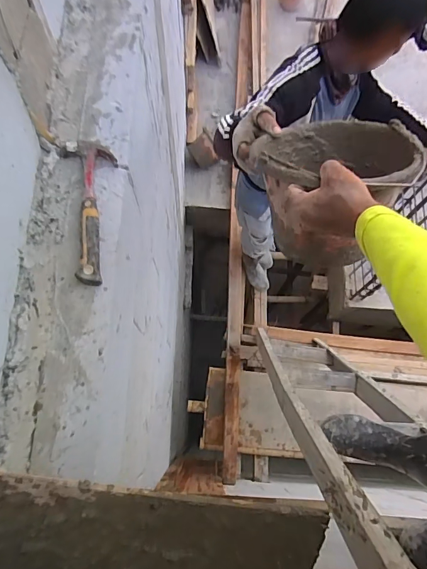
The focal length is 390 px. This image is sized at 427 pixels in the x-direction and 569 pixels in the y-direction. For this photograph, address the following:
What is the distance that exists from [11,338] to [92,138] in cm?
41.3

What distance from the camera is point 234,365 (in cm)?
212.4

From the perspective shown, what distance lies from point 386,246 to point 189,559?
0.389 meters

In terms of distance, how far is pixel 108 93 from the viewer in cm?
81.5

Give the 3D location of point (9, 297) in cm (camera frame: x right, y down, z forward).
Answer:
(-31.9, 2.4, 61.7)

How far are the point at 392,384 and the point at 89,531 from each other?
2194 millimetres

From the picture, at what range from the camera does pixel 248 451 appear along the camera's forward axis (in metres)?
2.066

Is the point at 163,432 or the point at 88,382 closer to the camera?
the point at 88,382

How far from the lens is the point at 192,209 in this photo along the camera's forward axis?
2.739 metres

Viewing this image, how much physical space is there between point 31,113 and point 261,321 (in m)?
1.828

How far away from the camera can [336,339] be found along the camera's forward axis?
90.89 inches

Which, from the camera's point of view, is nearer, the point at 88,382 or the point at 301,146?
the point at 88,382

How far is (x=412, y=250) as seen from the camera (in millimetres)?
323

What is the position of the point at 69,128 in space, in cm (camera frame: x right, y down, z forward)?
(-28.1, -30.0, 79.3)

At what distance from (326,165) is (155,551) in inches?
18.78

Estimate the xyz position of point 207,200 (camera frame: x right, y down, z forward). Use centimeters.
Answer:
(-3.6, -54.7, 266.1)

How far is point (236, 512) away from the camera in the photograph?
384mm

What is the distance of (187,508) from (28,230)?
51.5cm

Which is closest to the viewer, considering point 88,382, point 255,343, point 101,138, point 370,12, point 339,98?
point 88,382

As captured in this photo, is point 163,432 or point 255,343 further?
point 255,343

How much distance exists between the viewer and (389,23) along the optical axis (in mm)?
1020

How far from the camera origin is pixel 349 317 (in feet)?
8.748

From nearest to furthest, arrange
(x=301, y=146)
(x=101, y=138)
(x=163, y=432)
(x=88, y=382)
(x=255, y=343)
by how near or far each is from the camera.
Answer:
1. (x=88, y=382)
2. (x=301, y=146)
3. (x=101, y=138)
4. (x=163, y=432)
5. (x=255, y=343)
